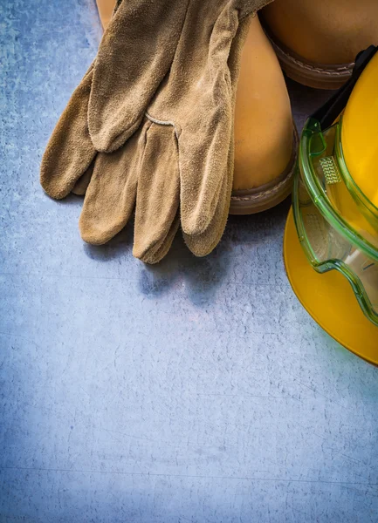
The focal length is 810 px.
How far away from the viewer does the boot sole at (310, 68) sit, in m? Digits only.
0.644
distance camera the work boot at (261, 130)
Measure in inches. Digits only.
23.1
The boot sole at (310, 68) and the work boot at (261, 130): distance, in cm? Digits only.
9.2
